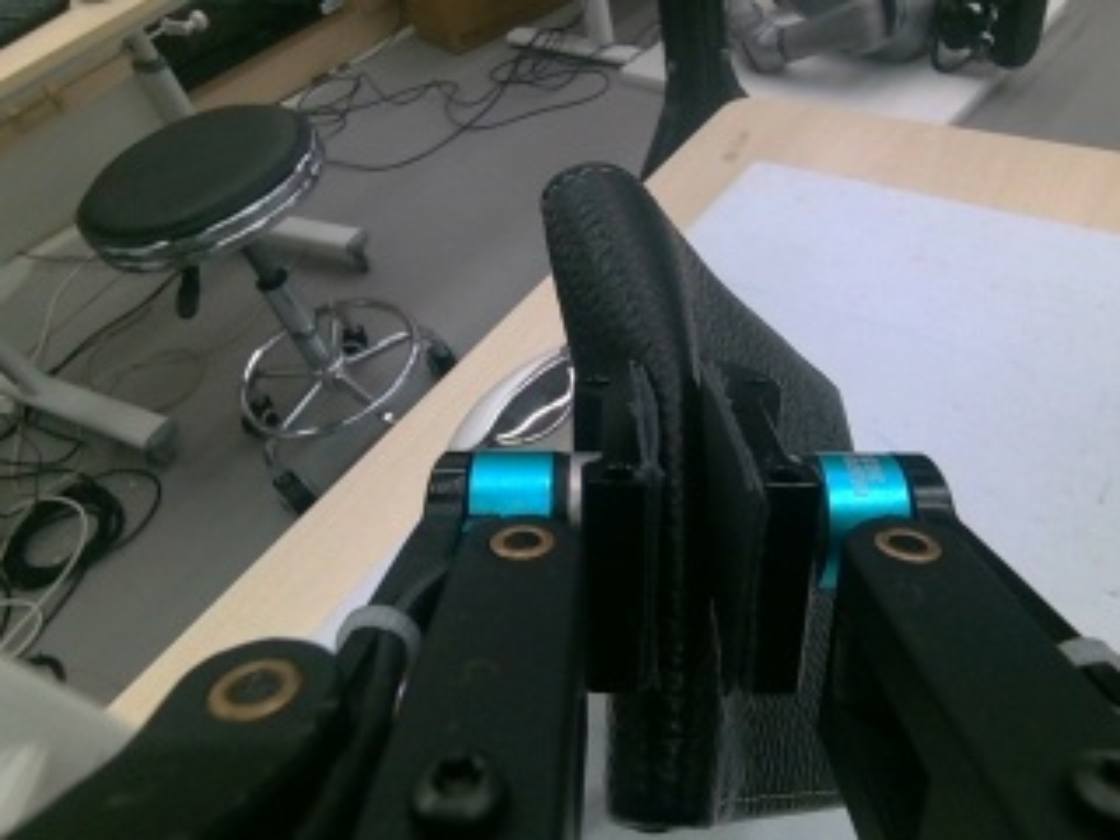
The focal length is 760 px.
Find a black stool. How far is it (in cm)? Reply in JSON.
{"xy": [208, 183], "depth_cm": 95.2}
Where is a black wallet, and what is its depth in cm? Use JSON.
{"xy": [719, 761], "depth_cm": 10.0}
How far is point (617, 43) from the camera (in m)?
2.172
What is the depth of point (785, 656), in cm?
8.7
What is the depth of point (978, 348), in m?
0.388
